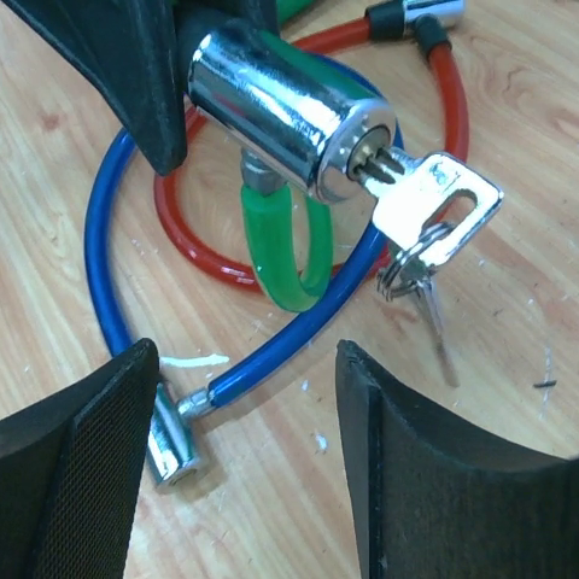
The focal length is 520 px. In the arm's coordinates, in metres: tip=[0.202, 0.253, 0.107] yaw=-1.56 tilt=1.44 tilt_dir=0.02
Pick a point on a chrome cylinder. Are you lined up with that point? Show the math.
Chrome cylinder: pixel (296, 111)
Going straight down, the gripper lands at: (273, 444)
Gap right in the picture ≈ 0.018 m
Gap up in the picture ≈ 0.011 m
Picture right, in the arm's axes = (cos(yaw), sin(yaw)) = (cos(-1.56), sin(-1.56)) = (0.011, -1.000)
Picture up, in the arm's axes = (-sin(yaw), cos(yaw)) = (1.000, 0.011)
Move = gap right × picture right + gap up × picture up = 0.018 × (0.011, -1.000) + 0.011 × (1.000, 0.011) = (0.011, -0.018) m
Target = tip + move = (0.202, 0.253) + (0.011, -0.018) = (0.213, 0.235) m
Length of the move = √(0.011² + (-0.018)²) = 0.021 m
Lined up (within 0.02 m)? 0.021 ≥ 0.02, so no
